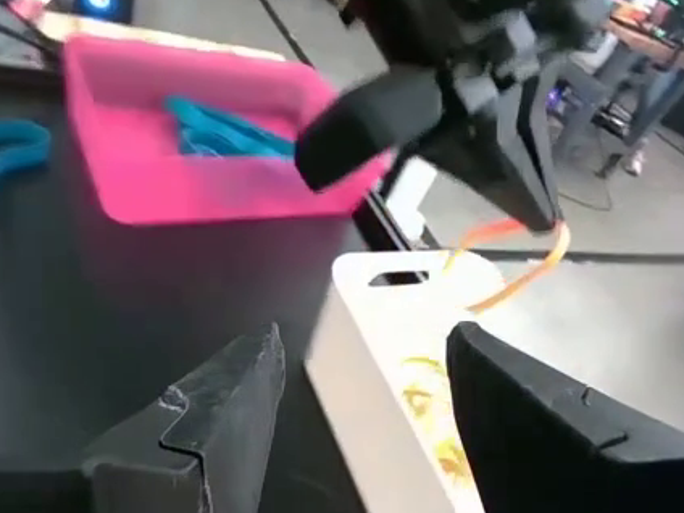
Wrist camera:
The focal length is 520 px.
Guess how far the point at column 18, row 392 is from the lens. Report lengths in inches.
Estimated at 10.7 in.
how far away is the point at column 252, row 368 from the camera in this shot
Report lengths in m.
0.080 m or so.
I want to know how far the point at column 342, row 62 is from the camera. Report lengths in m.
Approximately 3.184 m.
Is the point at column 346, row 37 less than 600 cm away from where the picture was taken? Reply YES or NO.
YES.
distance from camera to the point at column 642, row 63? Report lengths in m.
I'd say 2.765 m.
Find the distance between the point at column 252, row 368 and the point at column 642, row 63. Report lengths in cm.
Around 327.3 cm.
